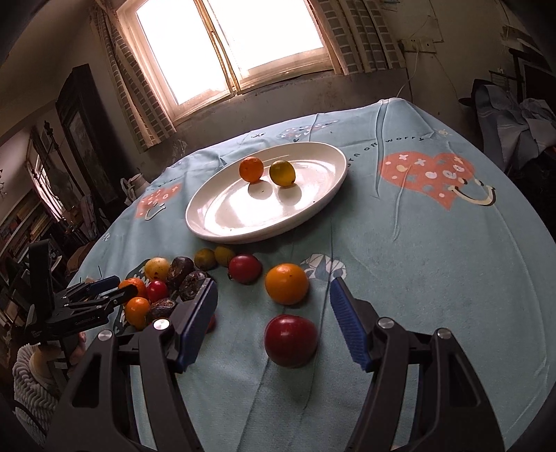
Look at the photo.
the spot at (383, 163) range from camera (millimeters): 268
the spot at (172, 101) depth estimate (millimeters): 1150
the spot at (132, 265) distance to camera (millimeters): 320
